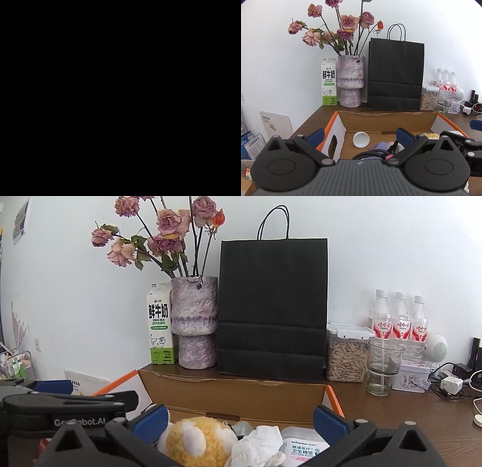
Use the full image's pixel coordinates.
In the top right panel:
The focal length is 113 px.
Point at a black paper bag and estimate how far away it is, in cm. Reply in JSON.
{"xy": [395, 73], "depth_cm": 47.3}
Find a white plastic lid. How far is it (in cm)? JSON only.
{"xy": [361, 139], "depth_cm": 27.4}
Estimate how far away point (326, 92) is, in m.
0.536
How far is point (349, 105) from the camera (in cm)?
53.6
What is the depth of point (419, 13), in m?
0.443
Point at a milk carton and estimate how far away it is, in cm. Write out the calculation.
Position in the image: (329, 81)
Edges: (328, 58), (329, 105)
Span in the image = √((329 - 328)² + (105 - 58)²) = 47 px
Physical span ≈ 23.6 cm
Distance from the camera = focal length × physical span / span in the image = 113 × 23.6 / 47 = 56.7 cm
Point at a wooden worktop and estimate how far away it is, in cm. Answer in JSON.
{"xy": [319, 115], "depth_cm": 44.6}
